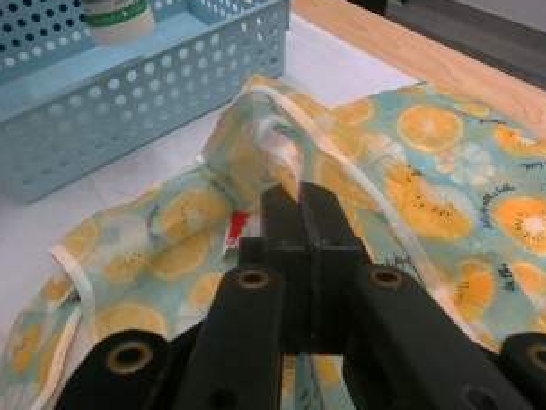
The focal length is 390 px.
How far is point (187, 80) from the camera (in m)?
0.32
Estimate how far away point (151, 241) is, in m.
0.25
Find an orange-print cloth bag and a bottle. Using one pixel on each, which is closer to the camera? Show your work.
Orange-print cloth bag: pixel (478, 207), depth ≈ 27.0 cm
Bottle: pixel (119, 13), depth ≈ 20.7 cm
Comparison: 20.7 < 27.0
Closer: bottle
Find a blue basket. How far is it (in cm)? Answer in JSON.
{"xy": [47, 103], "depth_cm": 26.3}
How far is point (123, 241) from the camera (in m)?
0.24
